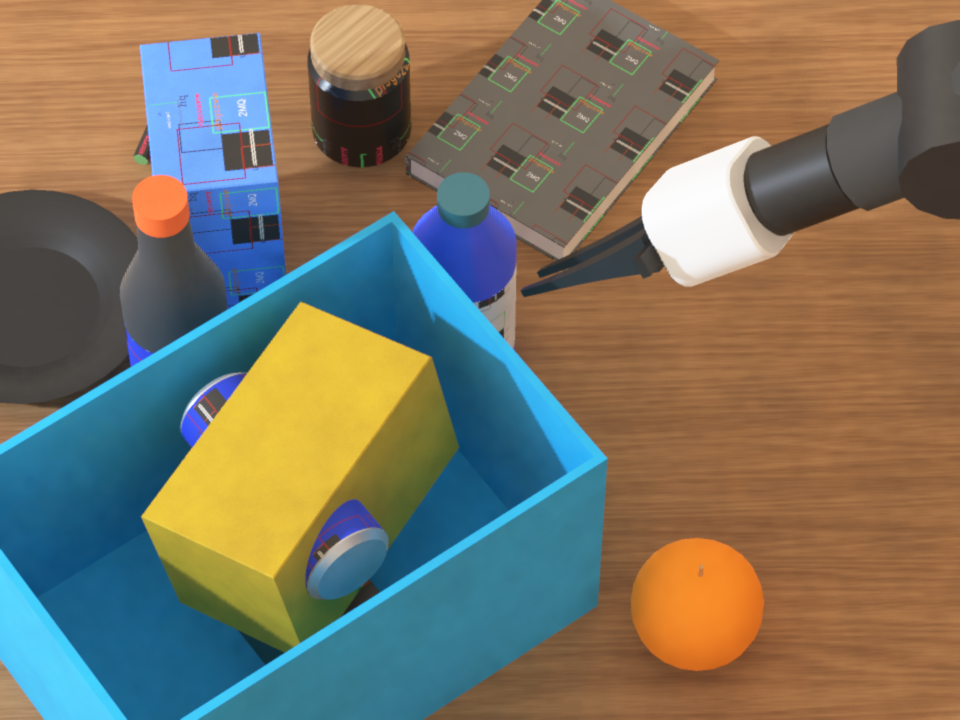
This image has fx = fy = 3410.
**Estimate how far from the lens the box at (296, 469) is.
(a) 0.98 m (b) 1.84 m (c) 3.44 m**
(b) 1.84 m

**What's the range from the camera to the jar at (359, 86)?
(a) 1.08 m (b) 2.08 m**
(b) 2.08 m

**Checking: how far is point (71, 406) from my camera right now?
(a) 1.86 m (b) 1.29 m**
(a) 1.86 m

**depth of point (69, 646)
(a) 0.88 m (b) 0.43 m (c) 1.78 m (d) 3.63 m**
(c) 1.78 m

